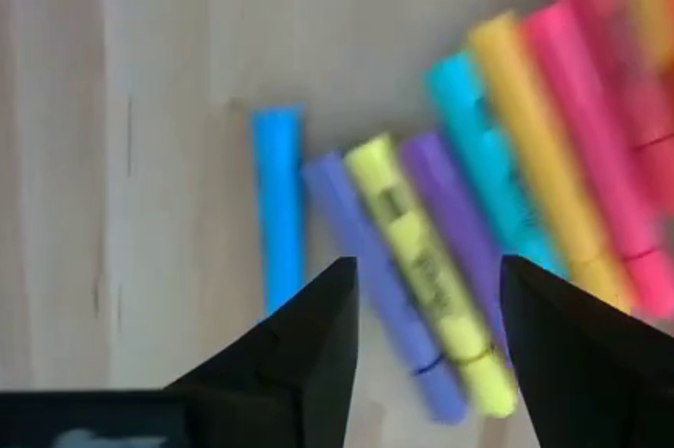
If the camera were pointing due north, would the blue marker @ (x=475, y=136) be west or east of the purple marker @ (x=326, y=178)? East.
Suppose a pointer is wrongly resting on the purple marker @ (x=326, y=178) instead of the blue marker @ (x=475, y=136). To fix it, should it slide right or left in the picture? Right.
